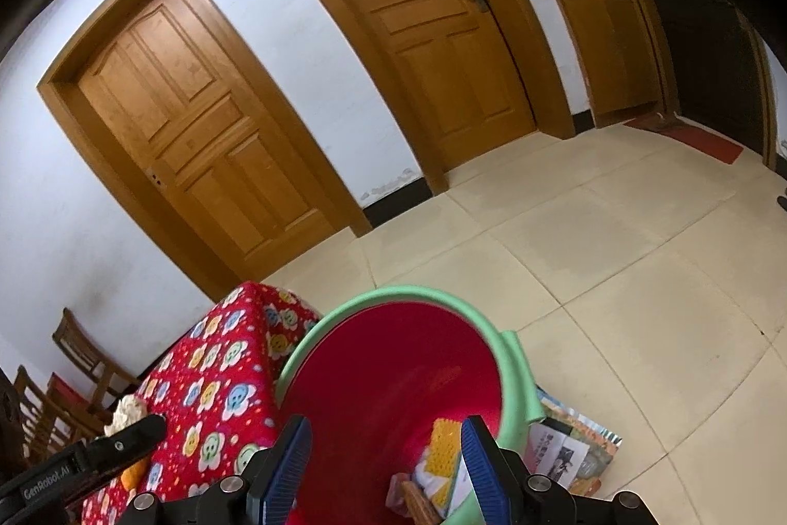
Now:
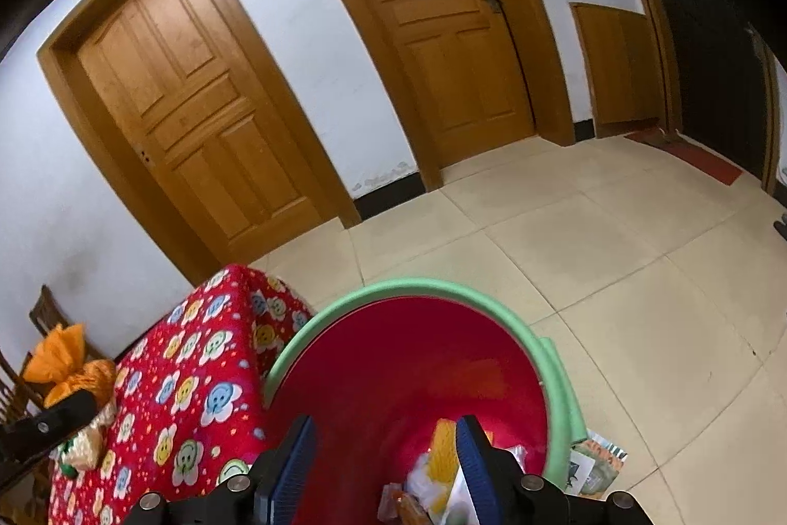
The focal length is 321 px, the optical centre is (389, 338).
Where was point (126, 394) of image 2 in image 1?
[156, 402]
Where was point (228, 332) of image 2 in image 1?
[244, 342]
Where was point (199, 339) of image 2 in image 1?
[219, 349]
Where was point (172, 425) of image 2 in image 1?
[199, 423]
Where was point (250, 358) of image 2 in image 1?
[263, 363]
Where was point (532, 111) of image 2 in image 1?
[531, 107]
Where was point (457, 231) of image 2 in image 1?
[464, 233]
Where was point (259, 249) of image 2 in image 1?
[275, 262]
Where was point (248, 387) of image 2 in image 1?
[261, 386]
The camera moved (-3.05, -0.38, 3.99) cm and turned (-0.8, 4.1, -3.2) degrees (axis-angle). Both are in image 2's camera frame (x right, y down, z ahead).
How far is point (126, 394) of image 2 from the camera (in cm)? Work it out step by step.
Match in image 1: (156, 402)
Lens distortion: too large to triangulate
Depth ~ 29.6 cm
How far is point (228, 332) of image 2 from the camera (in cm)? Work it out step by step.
Match in image 1: (244, 342)
Lens distortion: too large to triangulate
Depth ~ 26.6 cm
